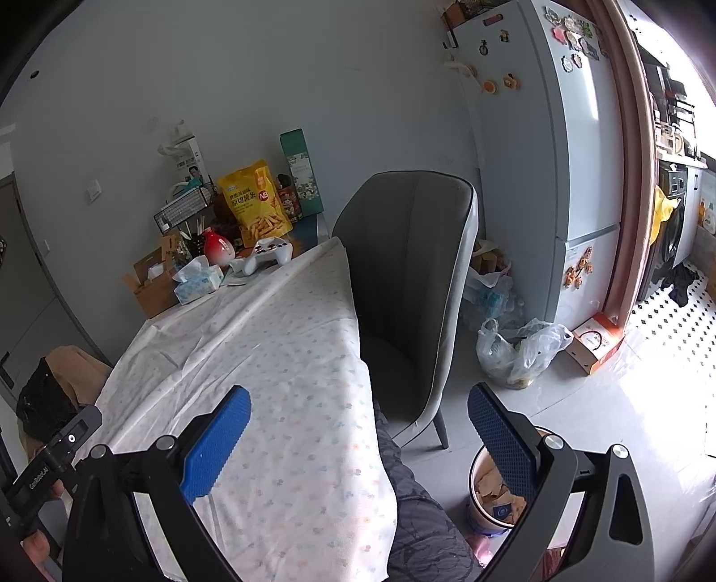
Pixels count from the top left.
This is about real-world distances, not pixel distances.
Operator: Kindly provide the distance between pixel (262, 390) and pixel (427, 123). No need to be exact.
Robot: 45 inches
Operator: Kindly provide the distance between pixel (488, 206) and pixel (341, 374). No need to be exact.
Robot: 45 inches
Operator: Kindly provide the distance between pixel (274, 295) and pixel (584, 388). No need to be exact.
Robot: 50 inches
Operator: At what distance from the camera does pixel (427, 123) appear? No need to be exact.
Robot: 38 inches
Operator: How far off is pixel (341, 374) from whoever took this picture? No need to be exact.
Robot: 15 inches
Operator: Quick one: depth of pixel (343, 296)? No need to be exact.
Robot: 21 inches
